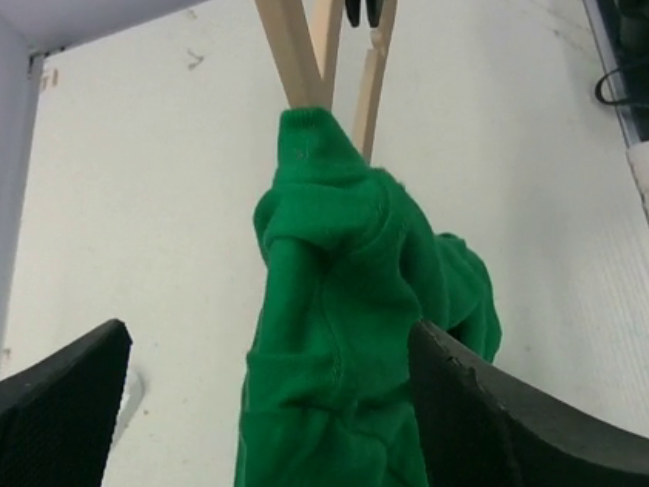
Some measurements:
Looking through the camera, pixel (363, 261) is about 16 cm away.
Measured from the camera, pixel (60, 436) is 11 cm away.
Looking through the camera, pixel (59, 404) is about 11 cm away.
The Euclidean distance from pixel (195, 376) to pixel (50, 204) measures 33 cm.
In the depth comparison of pixel (195, 376) and pixel (318, 432), the closer one is pixel (318, 432).
In the comparison between pixel (523, 460) and pixel (50, 204), the closer to the camera is pixel (523, 460).
